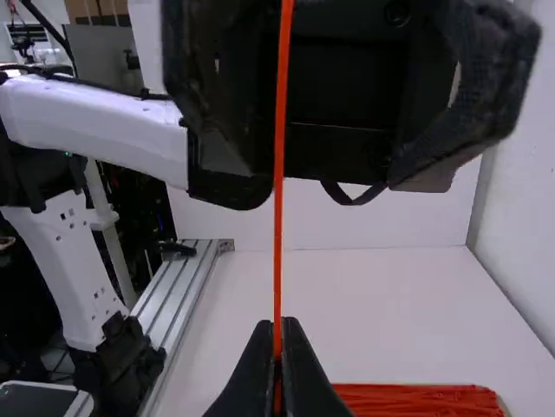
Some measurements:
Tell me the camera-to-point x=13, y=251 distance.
138.5 cm
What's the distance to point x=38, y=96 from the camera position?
26.2 cm
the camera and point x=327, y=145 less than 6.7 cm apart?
No
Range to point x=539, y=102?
63.9 cm
